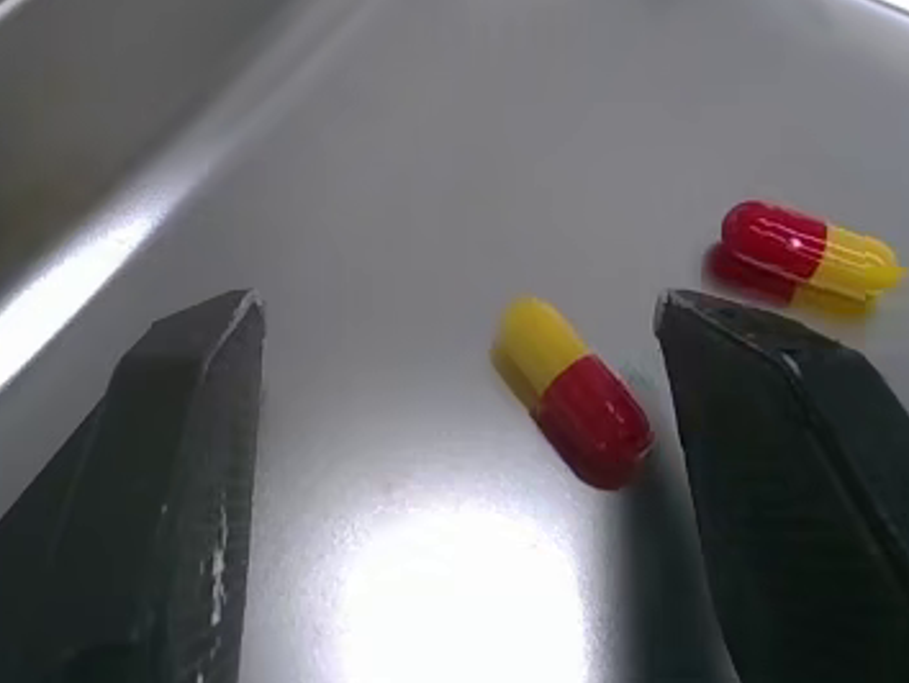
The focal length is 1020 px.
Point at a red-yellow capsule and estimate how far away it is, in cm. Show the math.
Position in the image: (581, 404)
Edges: (509, 308), (632, 473)
Size in the image = sqrt((632 - 509)^2 + (473 - 308)^2) = 206 px
Actual size: about 2.1 cm
Depth = focal length * actual size / size in the image = 1020 * 2.1 / 206 = 10.4 cm
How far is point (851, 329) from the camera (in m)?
0.113
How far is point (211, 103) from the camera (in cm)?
12.1
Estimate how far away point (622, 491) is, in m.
0.100
